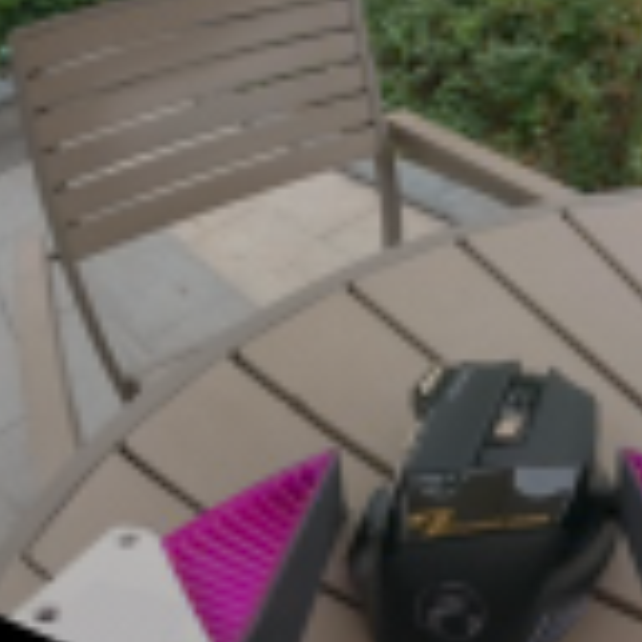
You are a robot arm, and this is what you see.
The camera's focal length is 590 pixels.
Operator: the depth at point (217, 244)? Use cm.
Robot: The camera is 177.3 centimeters from point (217, 244).
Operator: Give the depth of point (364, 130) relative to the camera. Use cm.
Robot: About 77.6 centimeters.
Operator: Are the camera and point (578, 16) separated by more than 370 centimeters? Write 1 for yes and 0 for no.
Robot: 0
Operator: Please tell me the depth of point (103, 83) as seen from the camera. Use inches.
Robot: The camera is 24.8 inches from point (103, 83).
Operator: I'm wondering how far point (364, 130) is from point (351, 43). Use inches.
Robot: approx 4.8 inches
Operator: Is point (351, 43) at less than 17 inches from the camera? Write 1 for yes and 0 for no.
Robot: 0
